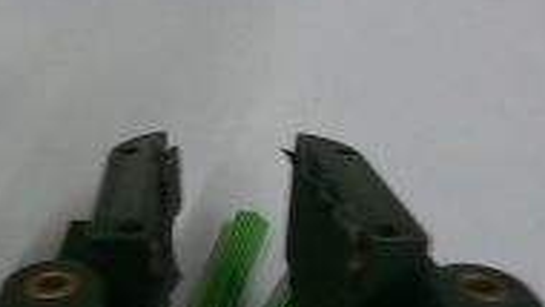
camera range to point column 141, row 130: 0.133 m
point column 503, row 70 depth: 0.170 m
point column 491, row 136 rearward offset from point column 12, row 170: 0.037 m
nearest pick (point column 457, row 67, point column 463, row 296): Point column 463, row 296
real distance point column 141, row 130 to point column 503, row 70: 0.095 m
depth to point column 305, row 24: 0.162 m
